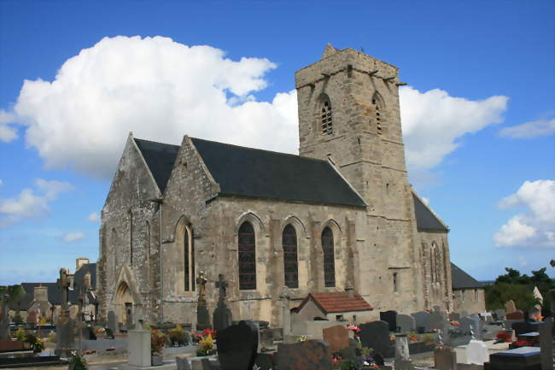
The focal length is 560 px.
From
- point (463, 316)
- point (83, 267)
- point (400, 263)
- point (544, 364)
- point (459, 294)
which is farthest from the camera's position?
point (83, 267)

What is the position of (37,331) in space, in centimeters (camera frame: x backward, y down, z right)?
(-2697, 703, -1151)

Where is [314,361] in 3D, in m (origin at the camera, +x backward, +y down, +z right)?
(-11.17, 3.49, 0.74)

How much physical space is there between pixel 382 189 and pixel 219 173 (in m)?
11.1

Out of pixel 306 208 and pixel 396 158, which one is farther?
pixel 396 158

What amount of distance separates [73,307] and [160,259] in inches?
473

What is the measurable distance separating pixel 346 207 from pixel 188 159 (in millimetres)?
8934

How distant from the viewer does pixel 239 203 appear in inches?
1006

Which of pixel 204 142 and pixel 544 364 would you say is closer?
pixel 544 364

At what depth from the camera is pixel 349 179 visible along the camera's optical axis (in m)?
32.9

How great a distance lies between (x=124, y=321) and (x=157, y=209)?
20.8ft

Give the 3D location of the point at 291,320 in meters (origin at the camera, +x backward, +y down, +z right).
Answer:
(-25.30, 6.06, 0.63)

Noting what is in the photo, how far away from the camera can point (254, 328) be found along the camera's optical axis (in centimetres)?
1197

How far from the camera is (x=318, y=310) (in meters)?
25.3

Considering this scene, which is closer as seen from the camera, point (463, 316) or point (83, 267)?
point (463, 316)

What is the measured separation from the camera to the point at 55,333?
23781mm

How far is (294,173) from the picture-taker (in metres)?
30.4

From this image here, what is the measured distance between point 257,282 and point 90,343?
330 inches

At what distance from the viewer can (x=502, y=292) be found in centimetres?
4888

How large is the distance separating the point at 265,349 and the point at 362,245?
13.1m

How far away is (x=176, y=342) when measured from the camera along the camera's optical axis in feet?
63.0

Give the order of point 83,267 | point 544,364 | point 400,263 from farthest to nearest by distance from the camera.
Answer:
point 83,267, point 400,263, point 544,364

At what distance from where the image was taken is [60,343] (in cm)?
1831
